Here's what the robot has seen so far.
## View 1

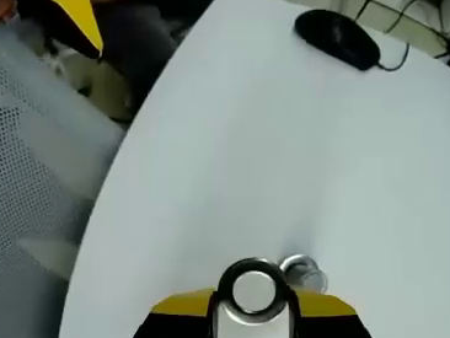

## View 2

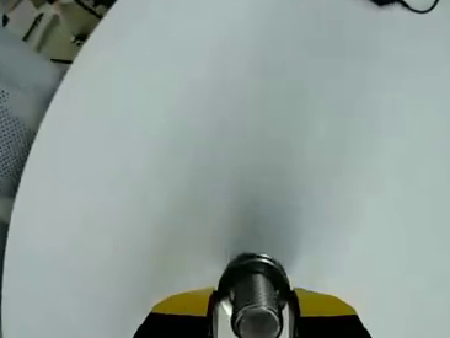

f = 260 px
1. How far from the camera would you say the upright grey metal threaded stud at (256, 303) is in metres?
0.086 m
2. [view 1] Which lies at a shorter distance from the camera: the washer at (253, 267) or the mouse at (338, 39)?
the washer
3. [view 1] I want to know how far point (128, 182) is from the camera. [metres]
0.244 m
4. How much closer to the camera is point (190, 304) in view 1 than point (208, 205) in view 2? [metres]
0.067 m
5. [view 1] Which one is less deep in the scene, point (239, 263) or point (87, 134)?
point (239, 263)
